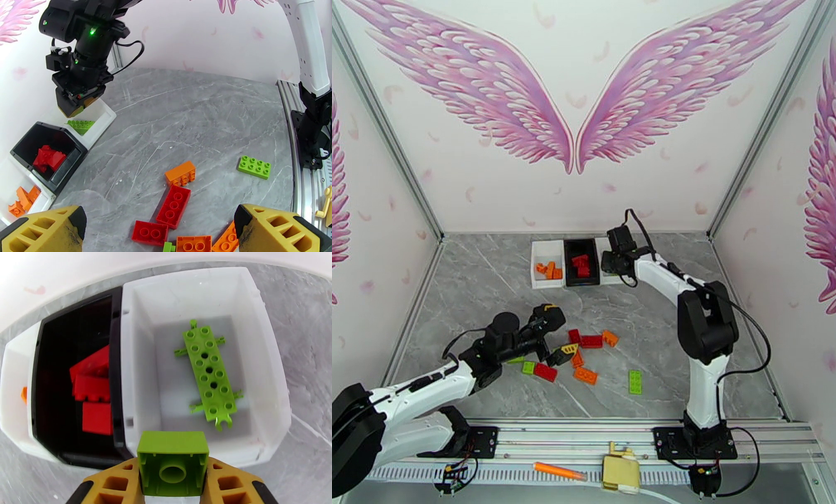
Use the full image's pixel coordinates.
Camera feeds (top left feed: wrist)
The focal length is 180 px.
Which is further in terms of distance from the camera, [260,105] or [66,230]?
[260,105]

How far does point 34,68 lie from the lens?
43.0 cm

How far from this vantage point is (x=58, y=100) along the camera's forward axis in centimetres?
26.9

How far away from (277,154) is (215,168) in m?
0.144

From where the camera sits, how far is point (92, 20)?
0.174 meters

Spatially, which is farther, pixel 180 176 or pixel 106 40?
pixel 180 176

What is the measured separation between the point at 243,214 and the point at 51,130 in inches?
15.44

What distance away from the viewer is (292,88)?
470 millimetres

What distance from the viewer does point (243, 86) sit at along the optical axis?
503mm

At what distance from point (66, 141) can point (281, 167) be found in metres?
0.450

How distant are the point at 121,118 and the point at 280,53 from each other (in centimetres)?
60.4

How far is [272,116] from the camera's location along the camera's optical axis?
1.245 feet

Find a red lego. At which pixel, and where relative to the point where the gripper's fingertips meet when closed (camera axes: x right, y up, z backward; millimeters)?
[173,206], offset (17, -66, -157)

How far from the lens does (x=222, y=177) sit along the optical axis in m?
0.286

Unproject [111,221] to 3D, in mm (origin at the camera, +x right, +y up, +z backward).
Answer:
(-82, -148, -250)

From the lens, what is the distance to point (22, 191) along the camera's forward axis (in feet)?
0.845

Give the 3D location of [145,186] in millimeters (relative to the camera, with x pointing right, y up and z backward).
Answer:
(-27, -97, -295)

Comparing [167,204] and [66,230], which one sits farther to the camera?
[167,204]
